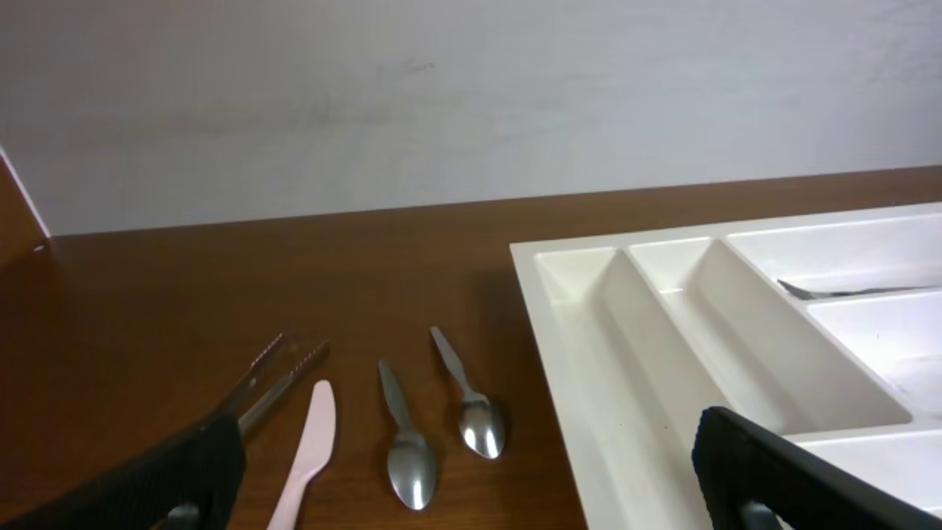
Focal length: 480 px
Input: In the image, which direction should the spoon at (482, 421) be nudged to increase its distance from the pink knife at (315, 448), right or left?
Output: Right
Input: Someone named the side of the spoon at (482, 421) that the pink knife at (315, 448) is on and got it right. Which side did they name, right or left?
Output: Left
